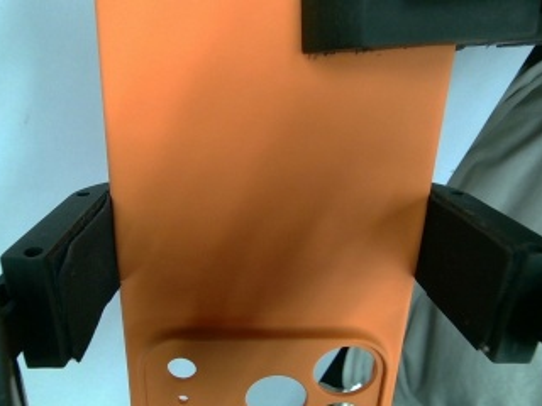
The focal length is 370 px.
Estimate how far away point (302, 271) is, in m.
0.084
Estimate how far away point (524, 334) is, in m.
0.063
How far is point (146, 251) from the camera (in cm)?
8.2
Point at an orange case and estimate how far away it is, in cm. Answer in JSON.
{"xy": [273, 141], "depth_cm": 7.6}
